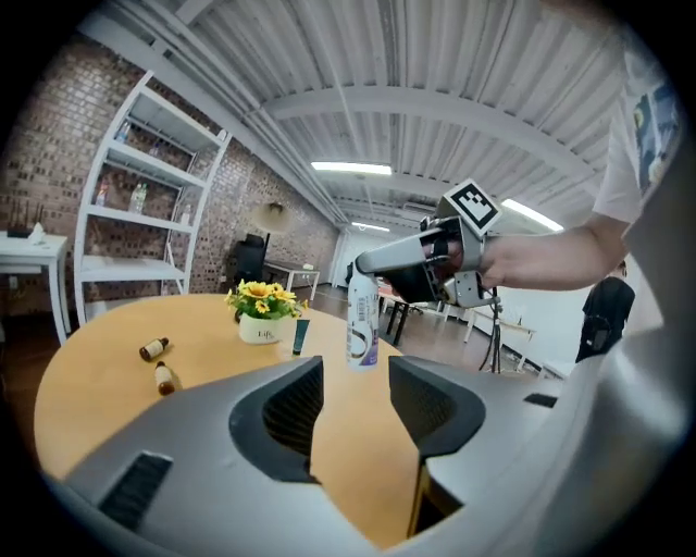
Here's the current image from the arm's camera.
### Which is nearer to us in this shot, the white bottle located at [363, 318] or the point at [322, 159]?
white bottle located at [363, 318]

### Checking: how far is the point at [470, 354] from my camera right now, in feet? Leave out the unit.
8.3

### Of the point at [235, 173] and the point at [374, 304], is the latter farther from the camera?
No.

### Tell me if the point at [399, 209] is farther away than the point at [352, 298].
Yes.

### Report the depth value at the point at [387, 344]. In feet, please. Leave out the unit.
2.2

